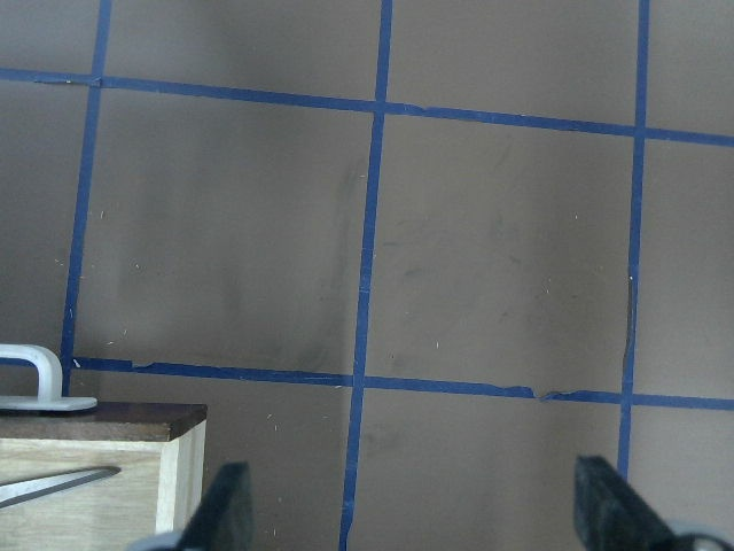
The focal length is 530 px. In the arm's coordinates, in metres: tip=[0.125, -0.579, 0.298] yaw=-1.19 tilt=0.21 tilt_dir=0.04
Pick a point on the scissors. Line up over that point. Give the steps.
Scissors: pixel (16, 493)
Going straight down, the gripper lands at: (362, 379)
Offset right in the image ≈ -0.216 m
Offset up in the image ≈ -0.053 m
Image right, in the arm's axes = (cos(yaw), sin(yaw)) = (cos(-1.19), sin(-1.19)) = (0.372, -0.928)
Image up, in the arm's axes = (-sin(yaw), cos(yaw)) = (0.928, 0.372)
Move = offset right · image right + offset up · image up = -0.216 · (0.372, -0.928) + (-0.053) · (0.928, 0.372) = (-0.130, 0.181) m
Goal = tip + move = (0.125, -0.579) + (-0.130, 0.181) = (-0.005, -0.398) m
Length of the move = √((-0.130)² + 0.181²) = 0.223 m
Lined up already (within 0.02 m)? 0.223 ≥ 0.02, so no
